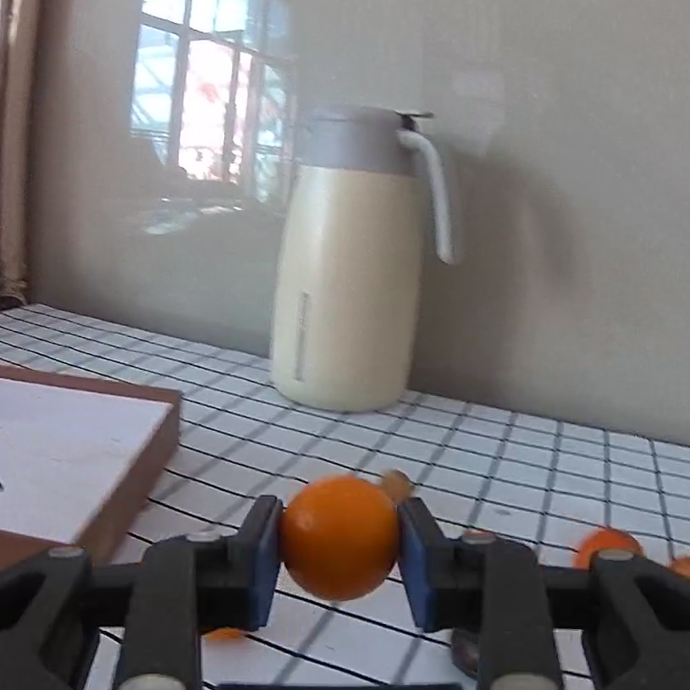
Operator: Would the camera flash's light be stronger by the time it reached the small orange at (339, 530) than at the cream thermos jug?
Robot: yes
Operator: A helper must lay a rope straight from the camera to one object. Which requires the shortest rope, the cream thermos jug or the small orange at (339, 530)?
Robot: the small orange
